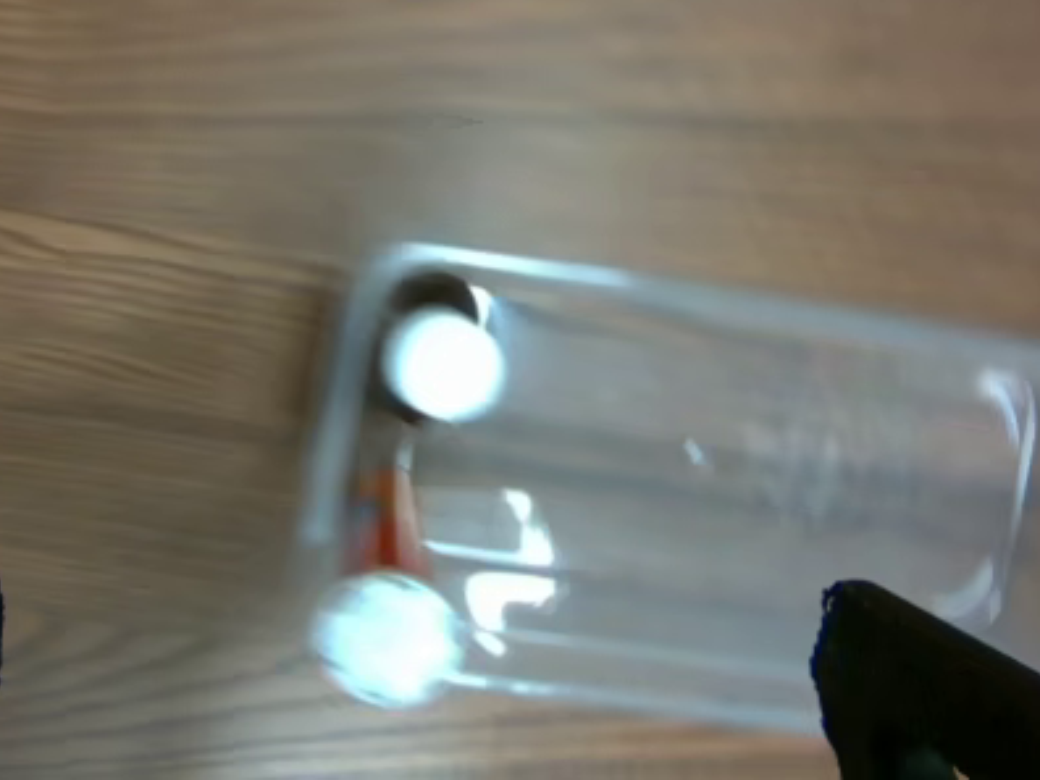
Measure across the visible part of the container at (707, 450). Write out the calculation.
Physical size ≈ 18.5 cm
Edge pixels: (764, 727), (795, 302)
Size in the image = √((795 − 764)² + (727 − 302)²) = 426 px
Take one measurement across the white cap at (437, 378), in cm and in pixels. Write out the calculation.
Physical size ≈ 2.9 cm
Edge pixels: (420, 413), (467, 319)
Size in the image = √((467 − 420)² + (413 − 319)²) = 105 px
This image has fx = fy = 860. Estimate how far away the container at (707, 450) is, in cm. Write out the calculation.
Depth = focal length × physical size / size in the image = 860 × 18.5 / 426 = 37.3 cm
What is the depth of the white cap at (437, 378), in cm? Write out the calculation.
Depth = focal length × physical size / size in the image = 860 × 2.9 / 105 = 23.8 cm
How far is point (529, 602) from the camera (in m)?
0.36
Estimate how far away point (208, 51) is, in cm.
34.2
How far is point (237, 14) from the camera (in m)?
0.34
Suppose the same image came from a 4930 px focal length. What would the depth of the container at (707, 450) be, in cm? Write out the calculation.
Depth = focal length × physical size / size in the image = 4930 × 18.5 / 426 = 214.1 cm
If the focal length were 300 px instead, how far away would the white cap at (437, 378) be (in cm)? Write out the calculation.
Depth = focal length × physical size / size in the image = 300 × 2.9 / 105 = 8.3 cm
